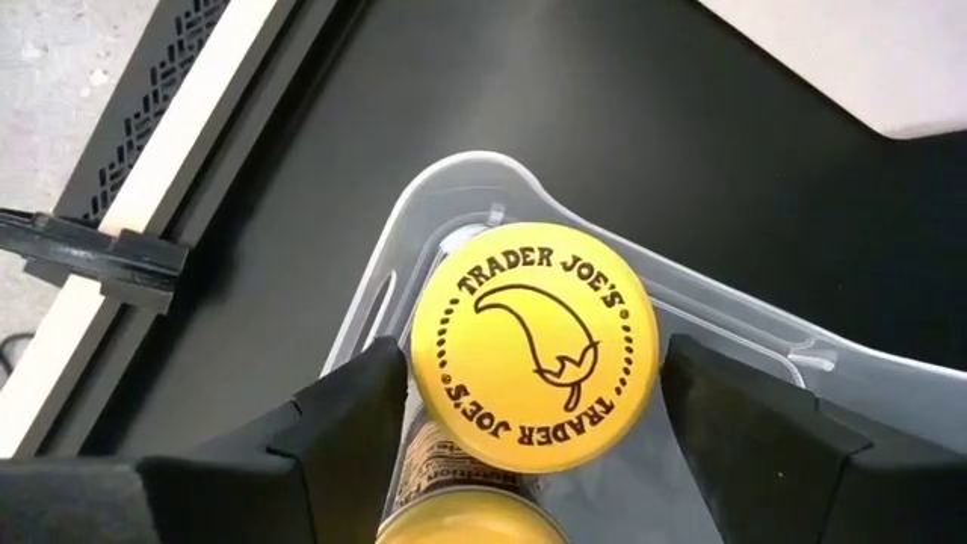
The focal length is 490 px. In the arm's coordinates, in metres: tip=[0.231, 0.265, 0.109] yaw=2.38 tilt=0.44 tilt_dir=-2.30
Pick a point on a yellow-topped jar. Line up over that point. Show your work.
Yellow-topped jar: pixel (532, 367)
Going straight down, the gripper lands at: (533, 361)
Error right in the picture: about -0.001 m
Error up in the picture: about 0.001 m
Picture right, in the arm's axes = (cos(yaw), sin(yaw)) = (cos(2.38), sin(2.38)) = (-0.724, 0.690)
Picture up, in the arm's axes = (-sin(yaw), cos(yaw)) = (-0.690, -0.724)
Move = error right * picture right + error up * picture up = -0.001 * (-0.724, 0.690) + 0.001 * (-0.690, -0.724) = (0.000, -0.001) m
Goal = tip + move = (0.231, 0.265) + (0.000, -0.001) = (0.231, 0.264) m
Length of the move = sqrt(0.000^2 + (-0.001)^2) = 0.001 m
Already lined up (within 0.02 m)? 0.001 < 0.02, so yes
